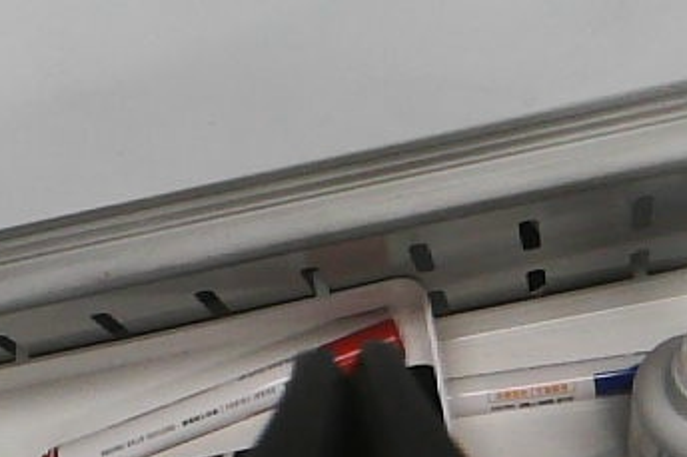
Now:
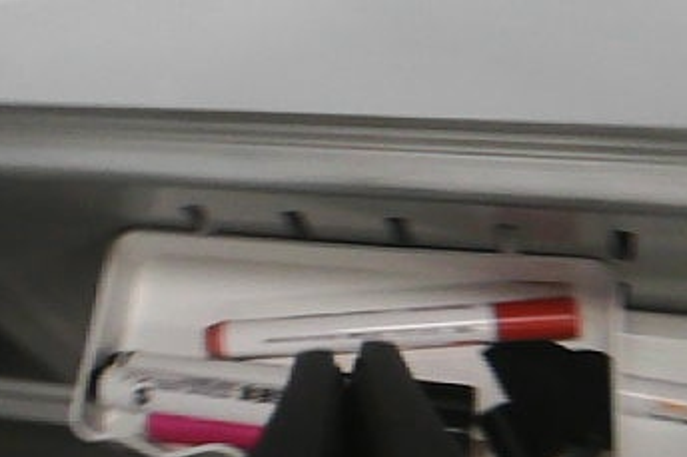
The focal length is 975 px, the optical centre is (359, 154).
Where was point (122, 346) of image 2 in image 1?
out of view
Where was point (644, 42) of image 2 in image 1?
[320, 75]
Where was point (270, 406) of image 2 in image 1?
out of view
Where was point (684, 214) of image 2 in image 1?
[406, 221]
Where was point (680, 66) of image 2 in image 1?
[358, 88]
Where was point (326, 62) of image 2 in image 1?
[33, 169]
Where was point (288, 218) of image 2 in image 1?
[100, 321]
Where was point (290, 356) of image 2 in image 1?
out of view
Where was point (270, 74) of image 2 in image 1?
out of view
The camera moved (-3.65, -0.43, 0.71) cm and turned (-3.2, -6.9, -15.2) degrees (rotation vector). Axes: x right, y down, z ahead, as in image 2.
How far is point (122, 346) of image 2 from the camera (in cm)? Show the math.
Match in image 1: out of view, so can't triangulate
Estimated depth ≈ 38.0 cm
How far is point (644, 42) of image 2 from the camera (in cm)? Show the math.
Match in image 1: (320, 75)
Lens distortion: small
Without the rotation = (320, 75) rotated by (3.2, 6.9, 15.2) degrees = (466, 28)
Parallax in x = 466 − 644 = -178 px
Pixels from centre = 466 − 359 = 107 px
Depth = (focal length × move right − pixels from centre × move ahead) / parallax = (975 × (-3.65) − 107 × 0.71) / (-178) = (-3558.75 − 75.97) / (-178) = -3634.72 / (-178) = 20.4 cm
